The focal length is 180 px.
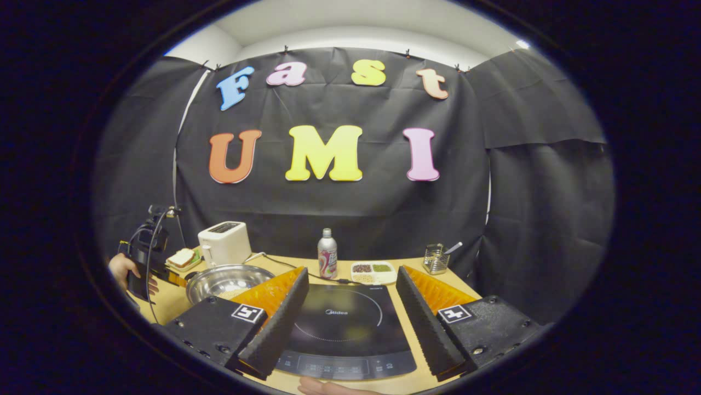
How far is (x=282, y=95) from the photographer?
743 mm

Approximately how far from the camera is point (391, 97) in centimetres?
79.1

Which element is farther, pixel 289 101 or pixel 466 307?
pixel 289 101

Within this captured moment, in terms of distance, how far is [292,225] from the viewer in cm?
81.1

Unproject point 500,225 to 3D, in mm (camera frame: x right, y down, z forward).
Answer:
(772, 138, 668)

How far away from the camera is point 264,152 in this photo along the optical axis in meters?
0.761

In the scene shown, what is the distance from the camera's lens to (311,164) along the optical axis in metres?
0.811

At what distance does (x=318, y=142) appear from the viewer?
809 millimetres

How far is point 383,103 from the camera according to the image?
79.9 cm

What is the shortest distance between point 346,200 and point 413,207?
0.327m

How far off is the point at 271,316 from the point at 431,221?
2.855ft

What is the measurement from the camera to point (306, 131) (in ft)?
2.619

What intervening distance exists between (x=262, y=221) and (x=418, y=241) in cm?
79.1

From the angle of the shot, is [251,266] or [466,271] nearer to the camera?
[251,266]

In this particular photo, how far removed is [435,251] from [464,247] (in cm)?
38.9

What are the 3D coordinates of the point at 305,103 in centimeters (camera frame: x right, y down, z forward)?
(-25.1, -59.1, 78.1)
